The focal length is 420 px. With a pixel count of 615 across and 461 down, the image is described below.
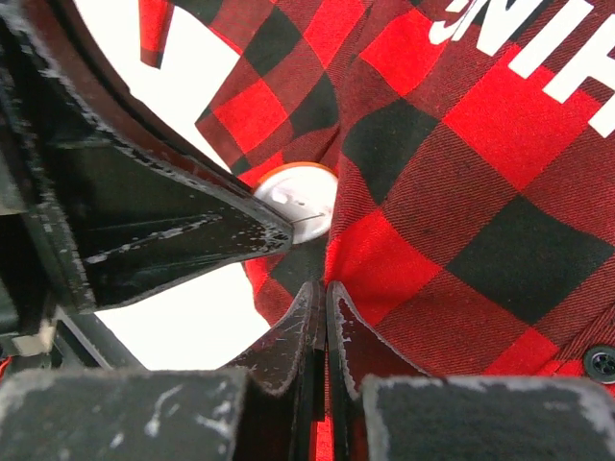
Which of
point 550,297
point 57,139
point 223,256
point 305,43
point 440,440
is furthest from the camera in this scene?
point 305,43

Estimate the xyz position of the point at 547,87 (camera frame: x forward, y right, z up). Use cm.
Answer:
(15.0, 9.0, 5.4)

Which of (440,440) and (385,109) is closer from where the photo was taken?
(440,440)

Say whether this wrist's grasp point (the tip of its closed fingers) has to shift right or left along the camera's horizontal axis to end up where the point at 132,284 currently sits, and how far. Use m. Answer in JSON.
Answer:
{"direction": "left", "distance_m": 0.072}

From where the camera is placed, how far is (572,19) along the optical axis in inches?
5.93

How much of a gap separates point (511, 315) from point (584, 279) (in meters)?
0.028

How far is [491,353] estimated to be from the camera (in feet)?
0.489

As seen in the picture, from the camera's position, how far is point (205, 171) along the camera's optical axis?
154 millimetres

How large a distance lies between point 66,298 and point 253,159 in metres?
0.144

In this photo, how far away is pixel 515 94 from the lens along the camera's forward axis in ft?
0.503

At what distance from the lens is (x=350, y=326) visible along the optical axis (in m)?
0.100

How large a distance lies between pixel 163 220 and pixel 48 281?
0.133 feet

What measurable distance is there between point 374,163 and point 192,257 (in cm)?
8.2

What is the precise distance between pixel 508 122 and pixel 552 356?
3.49 inches

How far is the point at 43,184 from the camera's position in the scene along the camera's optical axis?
0.117 m

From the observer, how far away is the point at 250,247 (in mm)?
176

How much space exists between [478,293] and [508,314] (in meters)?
0.013

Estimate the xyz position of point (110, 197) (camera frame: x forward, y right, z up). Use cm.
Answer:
(14.2, -6.5, 1.1)

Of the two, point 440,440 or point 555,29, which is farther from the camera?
point 555,29

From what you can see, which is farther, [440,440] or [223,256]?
[223,256]

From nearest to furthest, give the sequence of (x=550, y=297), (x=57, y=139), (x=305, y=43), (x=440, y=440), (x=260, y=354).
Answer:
(x=440, y=440)
(x=260, y=354)
(x=57, y=139)
(x=550, y=297)
(x=305, y=43)

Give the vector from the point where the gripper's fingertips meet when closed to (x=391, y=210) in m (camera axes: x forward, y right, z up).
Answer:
(0.012, 0.026, 0.029)

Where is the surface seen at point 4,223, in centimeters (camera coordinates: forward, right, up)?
(12.2, -8.5, 0.2)

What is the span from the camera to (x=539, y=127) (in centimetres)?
14.9

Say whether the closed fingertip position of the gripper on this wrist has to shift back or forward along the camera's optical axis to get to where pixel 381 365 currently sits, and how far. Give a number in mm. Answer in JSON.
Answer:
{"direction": "back", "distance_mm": 72}

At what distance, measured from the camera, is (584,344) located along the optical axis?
0.462 ft

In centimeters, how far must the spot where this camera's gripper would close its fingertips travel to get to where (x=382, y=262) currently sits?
2.6
